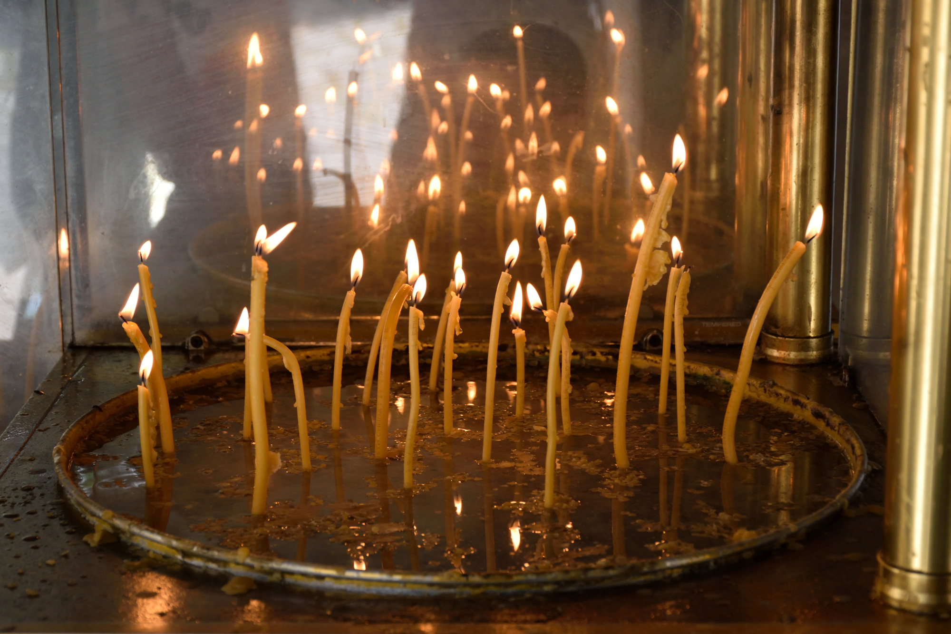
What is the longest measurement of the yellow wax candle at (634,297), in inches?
6.7 inches
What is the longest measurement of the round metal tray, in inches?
14.1 inches
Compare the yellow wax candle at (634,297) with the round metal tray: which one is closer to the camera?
the round metal tray
